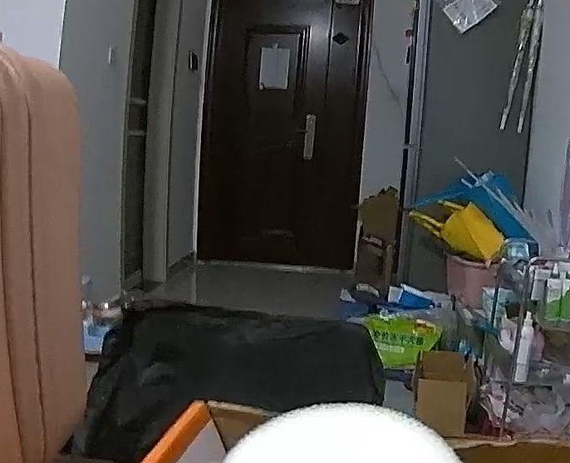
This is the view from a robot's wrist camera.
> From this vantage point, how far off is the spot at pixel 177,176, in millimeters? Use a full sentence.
From the lens, the spot at pixel 177,176 is about 4113 millimeters away.
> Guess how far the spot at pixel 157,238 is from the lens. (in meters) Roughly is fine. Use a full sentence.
The spot at pixel 157,238 has a depth from the camera of 3.78 meters.
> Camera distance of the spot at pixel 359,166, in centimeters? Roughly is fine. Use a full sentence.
In camera coordinates, the spot at pixel 359,166 has a depth of 446 centimeters.
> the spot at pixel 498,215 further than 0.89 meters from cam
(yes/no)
Yes
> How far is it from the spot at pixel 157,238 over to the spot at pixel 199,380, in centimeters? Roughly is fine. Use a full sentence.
The spot at pixel 199,380 lies at a distance from the spot at pixel 157,238 of about 285 centimeters.
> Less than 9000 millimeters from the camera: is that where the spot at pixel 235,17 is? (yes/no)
Yes
